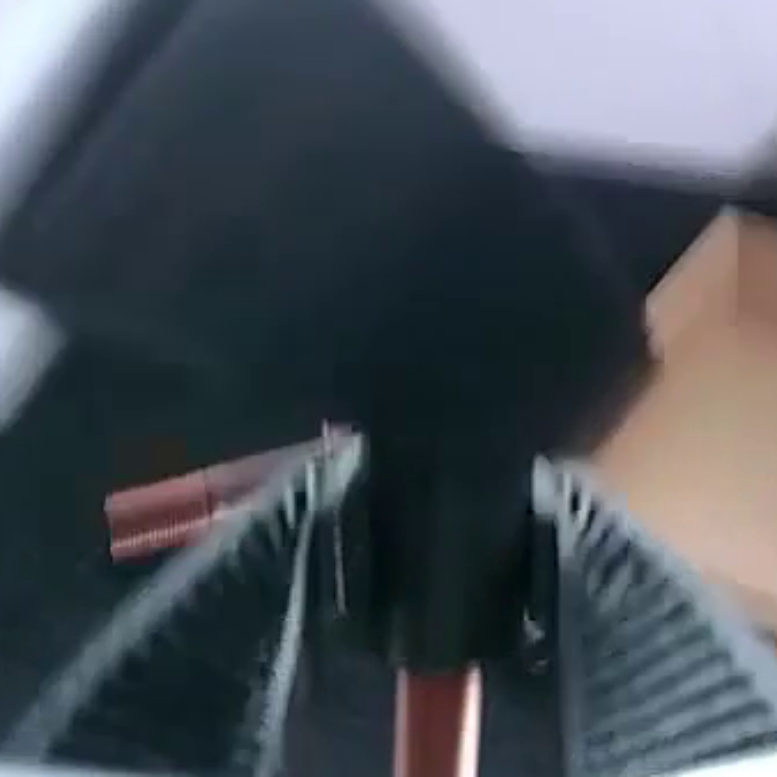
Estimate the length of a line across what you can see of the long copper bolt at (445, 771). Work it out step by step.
Actual size ≈ 1.1 cm
Edges: (393, 769), (476, 773)
Size in the image = √((476 - 393)² + (773 - 769)²) = 83 px
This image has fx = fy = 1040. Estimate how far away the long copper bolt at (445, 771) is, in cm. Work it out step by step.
Depth = focal length × actual size / size in the image = 1040 × 1.1 / 83 = 13.8 cm
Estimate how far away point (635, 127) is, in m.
0.485
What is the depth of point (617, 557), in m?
0.110
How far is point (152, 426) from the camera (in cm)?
37.0
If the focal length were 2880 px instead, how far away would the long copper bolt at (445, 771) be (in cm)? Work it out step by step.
Depth = focal length × actual size / size in the image = 2880 × 1.1 / 83 = 38.2 cm
